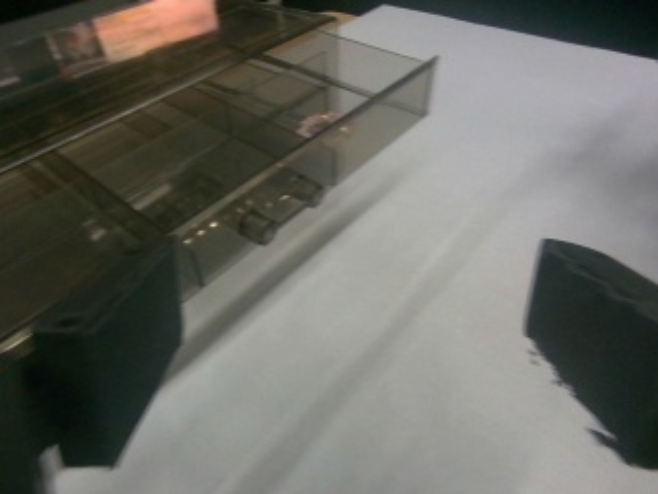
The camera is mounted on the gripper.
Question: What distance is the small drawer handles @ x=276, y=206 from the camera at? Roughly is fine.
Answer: 6 inches

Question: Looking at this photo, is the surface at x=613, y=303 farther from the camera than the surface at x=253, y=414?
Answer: Nope

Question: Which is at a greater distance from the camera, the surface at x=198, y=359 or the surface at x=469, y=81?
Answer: The surface at x=469, y=81

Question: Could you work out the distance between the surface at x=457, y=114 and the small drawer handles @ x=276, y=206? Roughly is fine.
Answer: 11 inches

